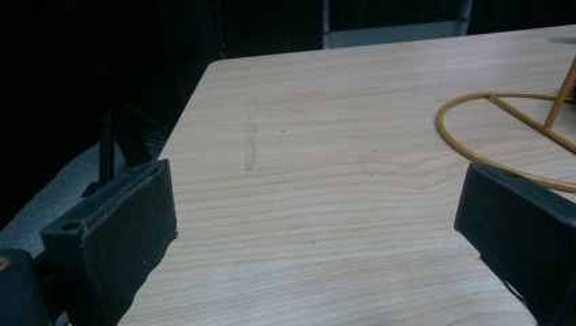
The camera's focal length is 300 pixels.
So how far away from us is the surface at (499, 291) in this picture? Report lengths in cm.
13.3 cm or so.
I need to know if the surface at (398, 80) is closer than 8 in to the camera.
No.
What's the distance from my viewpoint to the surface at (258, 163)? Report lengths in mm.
The camera is 237 mm from the surface at (258, 163).
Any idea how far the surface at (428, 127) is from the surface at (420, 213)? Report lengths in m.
approx 0.117 m
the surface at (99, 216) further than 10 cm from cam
No.
